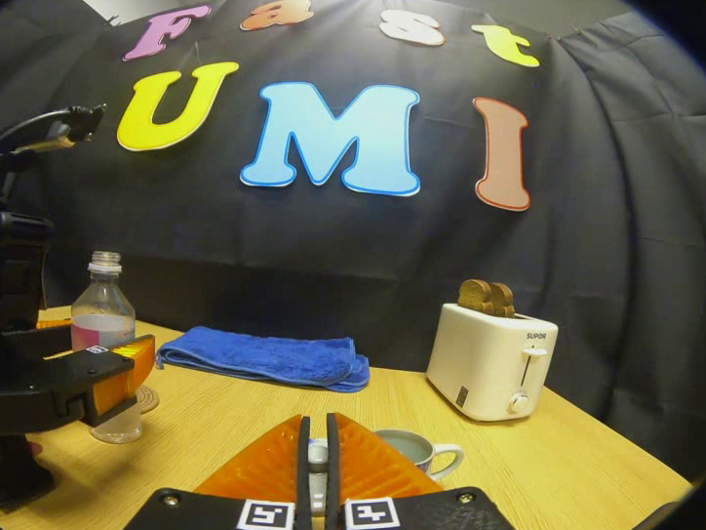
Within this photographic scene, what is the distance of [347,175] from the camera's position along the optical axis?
0.594 meters

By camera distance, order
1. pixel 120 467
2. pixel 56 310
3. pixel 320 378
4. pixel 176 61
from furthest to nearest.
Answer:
pixel 176 61 > pixel 56 310 > pixel 320 378 > pixel 120 467

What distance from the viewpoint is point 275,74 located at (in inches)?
23.95

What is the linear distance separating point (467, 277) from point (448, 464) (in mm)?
423

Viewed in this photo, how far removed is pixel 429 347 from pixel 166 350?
48.7 cm

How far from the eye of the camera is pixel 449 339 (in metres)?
0.486

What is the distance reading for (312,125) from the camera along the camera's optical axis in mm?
598

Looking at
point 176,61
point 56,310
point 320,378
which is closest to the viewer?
point 320,378

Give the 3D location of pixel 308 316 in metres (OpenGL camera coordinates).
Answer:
(-0.085, -0.114, -0.592)

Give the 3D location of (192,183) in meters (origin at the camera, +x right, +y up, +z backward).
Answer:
(-0.334, 0.205, -0.580)

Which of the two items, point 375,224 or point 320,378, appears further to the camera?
point 375,224

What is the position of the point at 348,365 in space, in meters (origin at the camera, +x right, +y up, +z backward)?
(-0.004, -0.180, -0.471)

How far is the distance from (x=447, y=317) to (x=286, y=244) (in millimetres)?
334

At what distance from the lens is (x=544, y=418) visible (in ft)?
1.173

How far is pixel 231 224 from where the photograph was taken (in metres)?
0.584

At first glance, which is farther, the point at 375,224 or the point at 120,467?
the point at 375,224

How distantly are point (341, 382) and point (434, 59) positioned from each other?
2.869ft

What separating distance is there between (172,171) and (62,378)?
62.4cm

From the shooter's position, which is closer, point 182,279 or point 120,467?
point 120,467

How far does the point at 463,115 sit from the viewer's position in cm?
61.6

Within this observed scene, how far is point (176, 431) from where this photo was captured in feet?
0.788

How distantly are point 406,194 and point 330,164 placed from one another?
164 millimetres

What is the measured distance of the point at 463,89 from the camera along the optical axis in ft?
2.045
